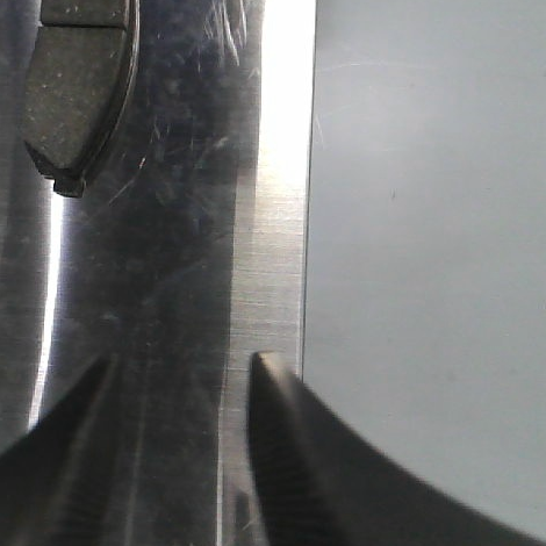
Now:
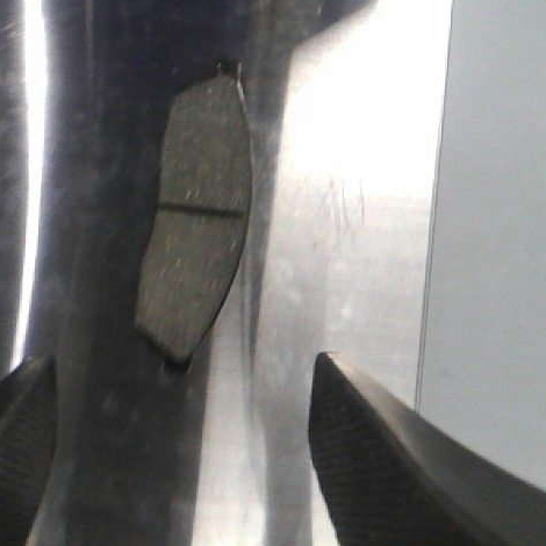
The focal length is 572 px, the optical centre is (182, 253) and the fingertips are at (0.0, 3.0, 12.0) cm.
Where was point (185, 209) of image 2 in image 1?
[64, 24]
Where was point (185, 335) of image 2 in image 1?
[66, 142]
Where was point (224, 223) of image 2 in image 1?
[103, 34]
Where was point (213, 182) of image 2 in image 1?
out of view
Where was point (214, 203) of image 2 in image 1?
[93, 17]
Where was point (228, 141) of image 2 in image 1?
out of view
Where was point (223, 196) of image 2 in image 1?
[102, 9]
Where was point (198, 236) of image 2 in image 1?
[78, 48]
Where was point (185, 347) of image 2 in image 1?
[66, 155]
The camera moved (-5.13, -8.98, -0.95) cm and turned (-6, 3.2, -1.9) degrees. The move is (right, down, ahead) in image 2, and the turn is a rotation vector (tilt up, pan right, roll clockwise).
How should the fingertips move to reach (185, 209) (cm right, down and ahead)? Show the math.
Match in image 1: (64, 24)
Lens distortion: small
With the camera's turn undone = (64, 24) rotated by (6, -3.2, 1.9) degrees = (33, -57)
Shift in y = -57 - 209 = -266 px
Pixels from centre = -57 - 253 = -310 px
Depth = (focal length · move down - pixels from centre · move ahead) / shift = (572 · (-8.98) - (-310) · (-0.95)) / (-266) = (-5136.56 - 294.5) / (-266) = -5431.06 / (-266) = 20.4 cm
Right of the camera = (x - centre x) · depth / focal length = (185 - 182) · 20.4 / 572 = 0.1 cm
Down from the camera = (y - centre y) · depth / focal length = (209 - 253) · 20.4 / 572 = -1.6 cm
Offset = (right, down, depth) - fingertips = (0.1, -1.6, 20.4) - (0.0, 3.0, 12.0) = (0.1, -4.6, 8.4) cm
Between the fingers? no
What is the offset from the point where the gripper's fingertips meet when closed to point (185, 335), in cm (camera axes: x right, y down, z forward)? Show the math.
Match in image 1: (66, 142)
Lens distortion: small
With the camera's turn undone = (66, 142) rotated by (6, -3.2, 1.9) degrees = (34, 72)
Shift in y = 72 - 335 = -263 px
Pixels from centre = 72 - 253 = -181 px
Depth = (focal length · move down - pixels from centre · move ahead) / shift = (572 · (-8.98) - (-181) · (-0.95)) / (-263) = (-5136.56 - 171.95) / (-263) = -5308.51 / (-263) = 20.2 cm
Right of the camera = (x - centre x) · depth / focal length = (185 - 182) · 20.2 / 572 = 0.1 cm
Down from the camera = (y - centre y) · depth / focal length = (335 - 253) · 20.2 / 572 = 2.9 cm
Offset = (right, down, depth) - fingertips = (0.1, 2.9, 20.2) - (0.0, 3.0, 12.0) = (0.1, -0.1, 8.2) cm
Between the fingers? no
